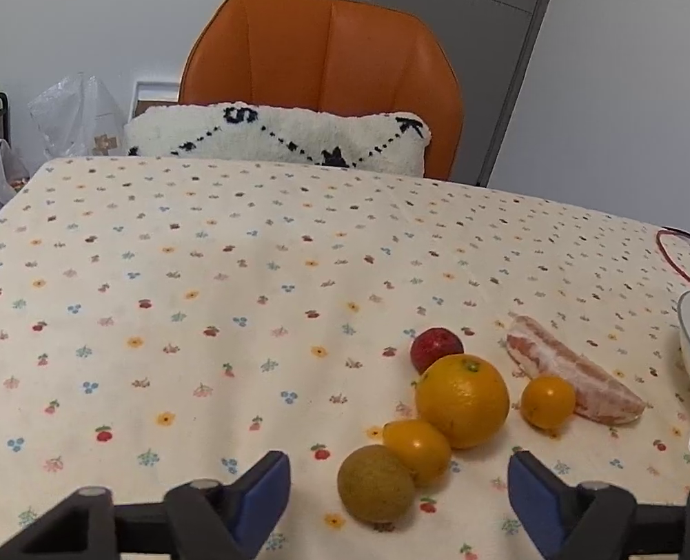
### The spot at (569, 516) and the spot at (467, 106): which of them is farther from the lens?
1) the spot at (467, 106) 2) the spot at (569, 516)
1

### Is the separation between the spot at (318, 232) and the camera under 0.71 m?
1) Yes 2) No
1

### what is distance of the spot at (415, 141) to the camera
1) 0.308 m 2) 0.830 m 3) 0.506 m
2

### The spot at (200, 390) is less than 0.11 m from camera, true?
1) No 2) Yes
1

### Does the spot at (438, 302) fall at a range of less than 0.2 m from the camera?
1) Yes 2) No
2

### How far from the camera would you say the spot at (17, 204) is?
1) 0.316 m 2) 0.172 m 3) 0.051 m 4) 0.093 m
1

### Distance, the spot at (200, 390) to the spot at (438, 302)?
1) 0.154 m 2) 0.052 m 3) 0.089 m
1

